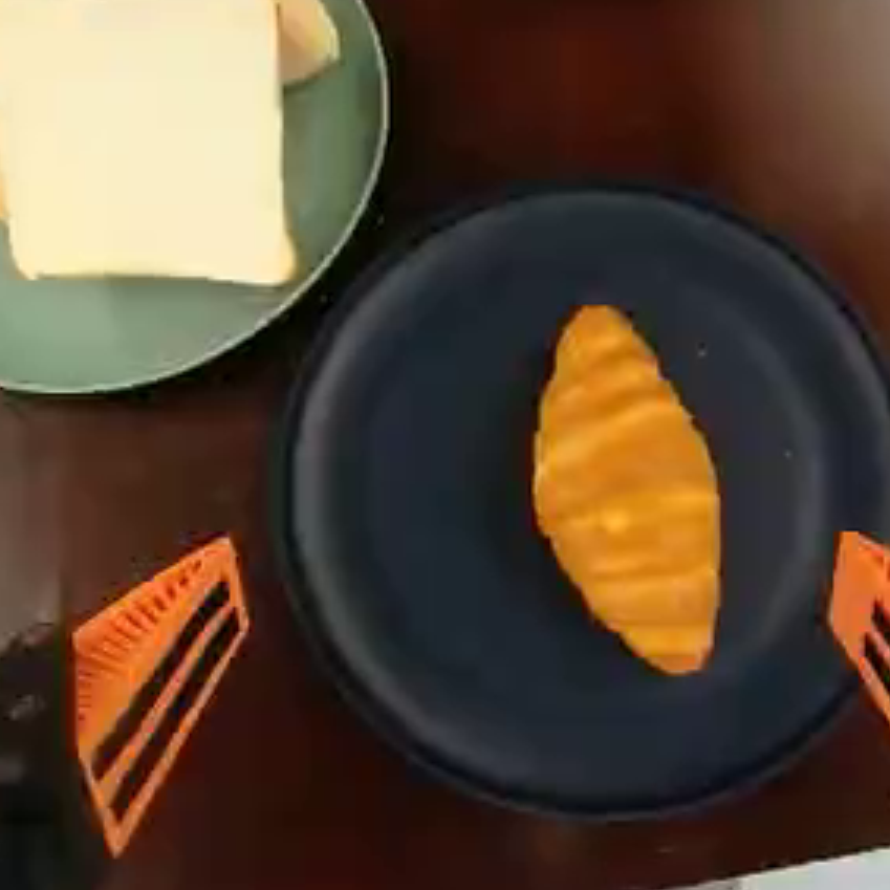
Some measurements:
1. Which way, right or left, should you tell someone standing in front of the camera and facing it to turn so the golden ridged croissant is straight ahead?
left
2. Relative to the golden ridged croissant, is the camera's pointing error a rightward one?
no
